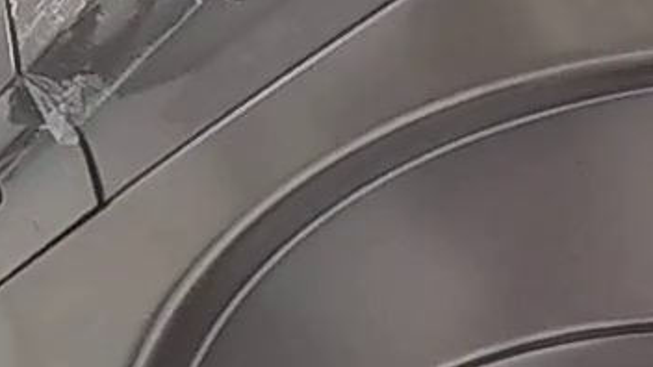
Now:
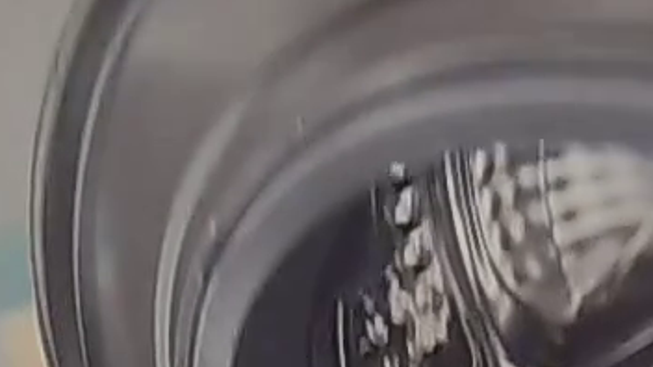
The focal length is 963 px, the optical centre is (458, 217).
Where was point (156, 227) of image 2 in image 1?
out of view
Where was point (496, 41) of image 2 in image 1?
out of view
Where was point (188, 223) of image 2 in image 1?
out of view
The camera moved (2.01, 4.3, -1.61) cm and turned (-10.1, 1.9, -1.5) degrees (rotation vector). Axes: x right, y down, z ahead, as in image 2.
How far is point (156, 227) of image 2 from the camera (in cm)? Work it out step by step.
Same point in image 1: out of view, so can't triangulate
Depth by eye: about 29.8 cm
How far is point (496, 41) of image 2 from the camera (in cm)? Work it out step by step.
Same point in image 1: out of view, so can't triangulate
Depth by eye: about 20.4 cm
